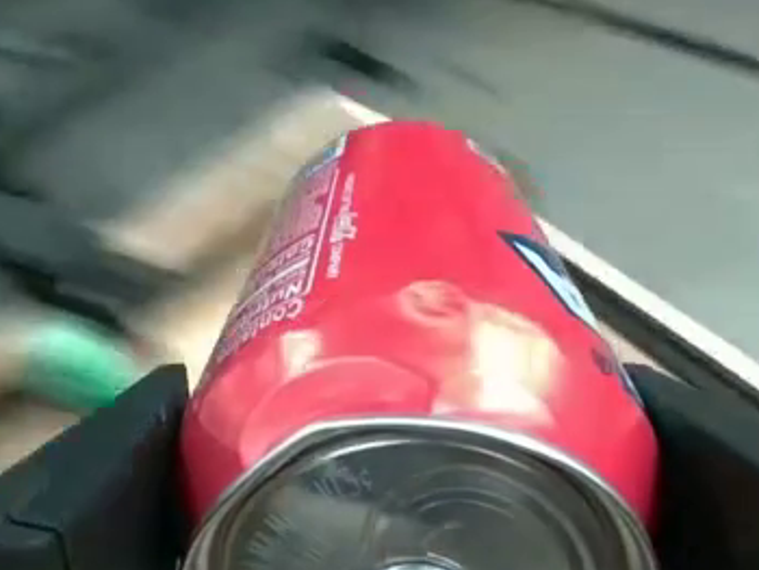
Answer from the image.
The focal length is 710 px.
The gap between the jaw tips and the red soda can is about 0.034m.
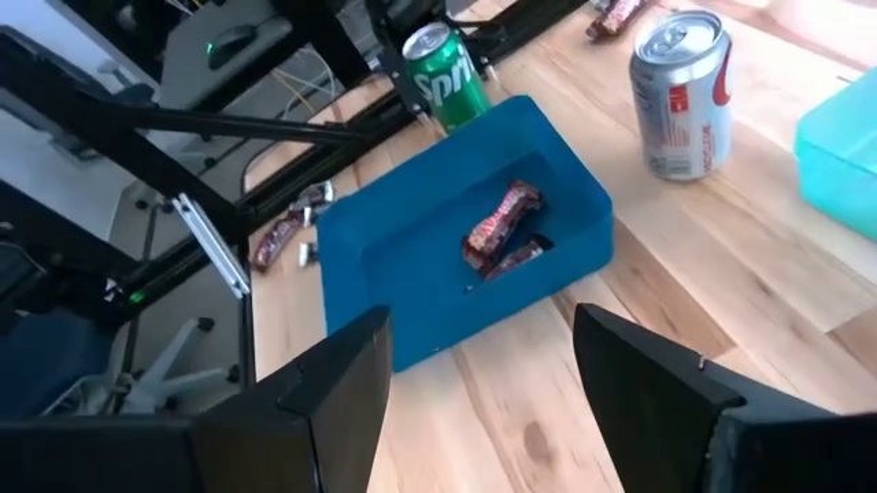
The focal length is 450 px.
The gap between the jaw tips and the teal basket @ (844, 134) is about 0.363m.
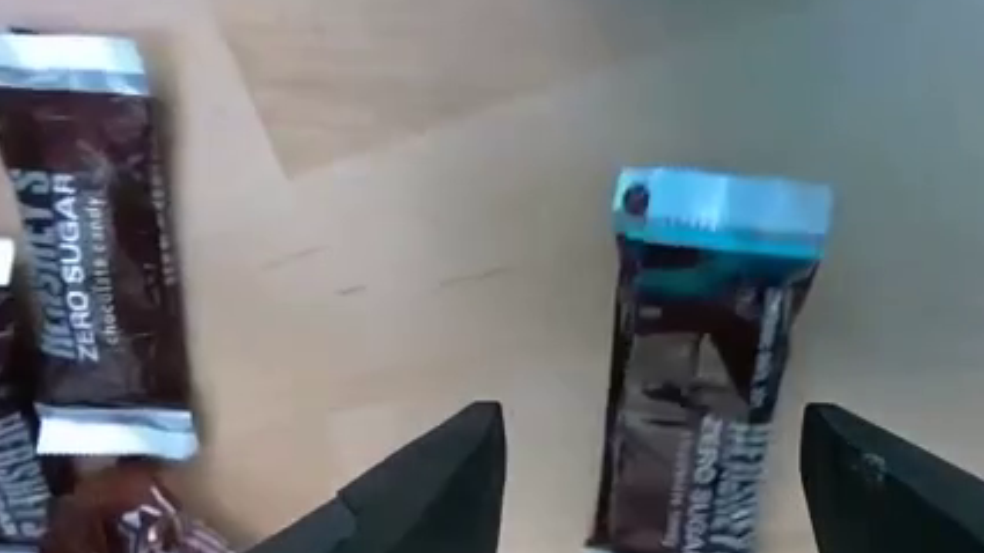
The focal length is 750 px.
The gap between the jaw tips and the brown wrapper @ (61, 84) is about 0.114m.
